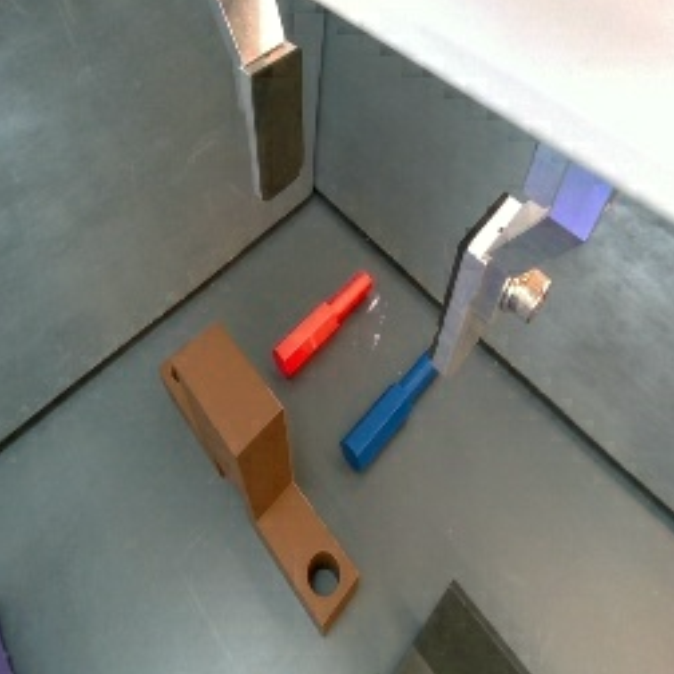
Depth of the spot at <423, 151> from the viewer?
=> 379 mm
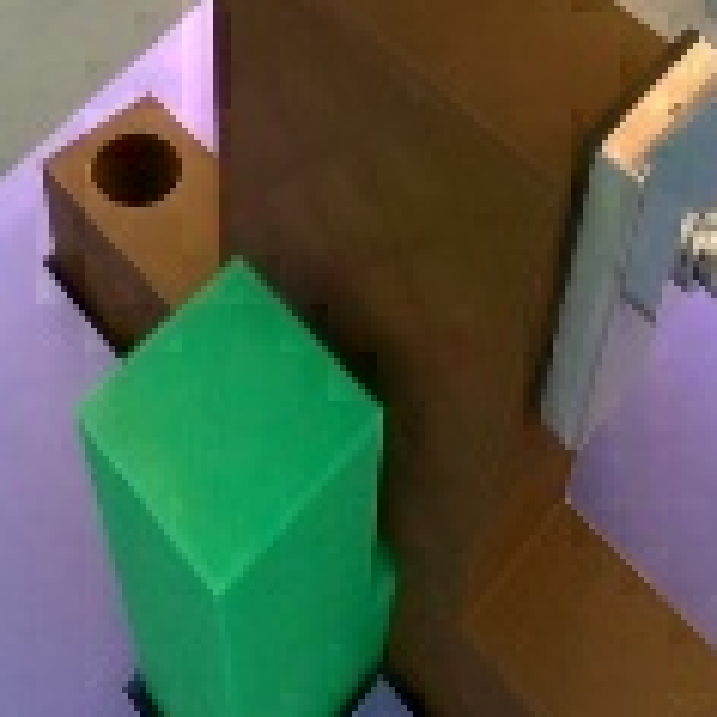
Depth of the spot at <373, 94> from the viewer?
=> 128 mm
